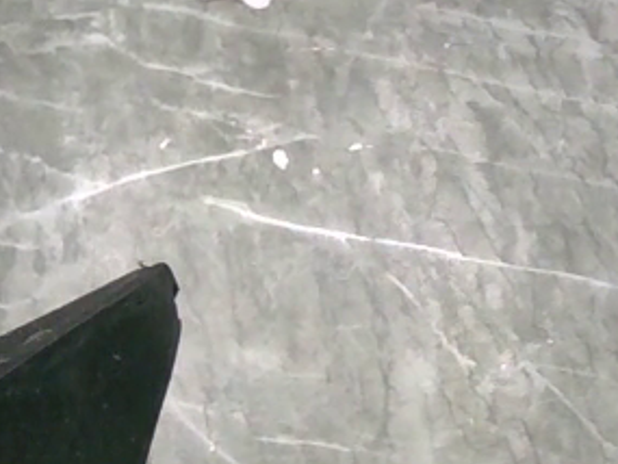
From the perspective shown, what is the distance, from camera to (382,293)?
13.41 inches

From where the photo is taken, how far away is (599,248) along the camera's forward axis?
0.333 metres

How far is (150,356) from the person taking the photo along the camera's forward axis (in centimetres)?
14.7

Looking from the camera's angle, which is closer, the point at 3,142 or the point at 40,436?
the point at 40,436

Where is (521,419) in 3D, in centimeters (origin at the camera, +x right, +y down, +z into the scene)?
(7.2, 6.3, 31.4)

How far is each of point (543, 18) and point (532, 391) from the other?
15.6 centimetres

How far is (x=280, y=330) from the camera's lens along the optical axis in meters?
0.342

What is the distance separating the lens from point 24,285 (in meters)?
0.366

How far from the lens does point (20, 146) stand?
0.391m

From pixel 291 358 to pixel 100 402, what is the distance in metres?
0.209

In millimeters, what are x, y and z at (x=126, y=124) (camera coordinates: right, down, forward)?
(-69, -43, 387)

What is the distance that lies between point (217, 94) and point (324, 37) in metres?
0.049

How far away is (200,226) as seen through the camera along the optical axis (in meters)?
0.364

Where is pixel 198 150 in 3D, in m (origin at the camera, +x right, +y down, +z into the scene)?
(-0.041, -0.032, 0.377)

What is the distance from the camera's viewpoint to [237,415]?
333 millimetres

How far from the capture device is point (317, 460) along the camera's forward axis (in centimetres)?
32.1

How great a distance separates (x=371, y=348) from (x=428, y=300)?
0.026 meters

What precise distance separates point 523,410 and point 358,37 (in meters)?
0.166
